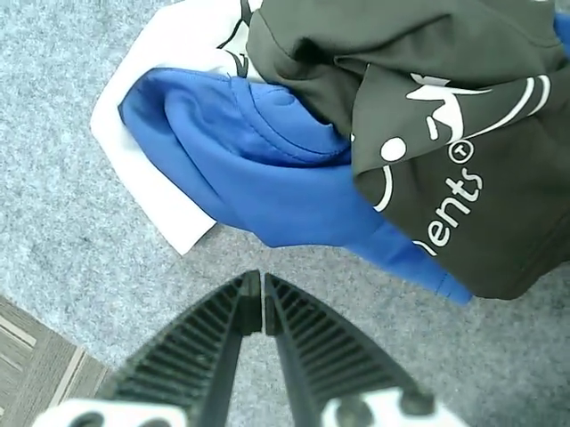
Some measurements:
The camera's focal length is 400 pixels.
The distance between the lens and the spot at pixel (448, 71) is 17.5 cm.
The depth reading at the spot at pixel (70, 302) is 30.7 cm.
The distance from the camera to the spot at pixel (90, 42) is 29.9 cm.
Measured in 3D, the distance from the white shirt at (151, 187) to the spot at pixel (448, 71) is 15.9 cm.
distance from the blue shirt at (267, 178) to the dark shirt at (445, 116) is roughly 8.2 cm
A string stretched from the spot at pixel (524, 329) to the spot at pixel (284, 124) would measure 19.7 cm.
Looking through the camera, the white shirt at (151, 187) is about 22.2 cm away.
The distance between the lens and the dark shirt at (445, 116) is 17.0 cm.
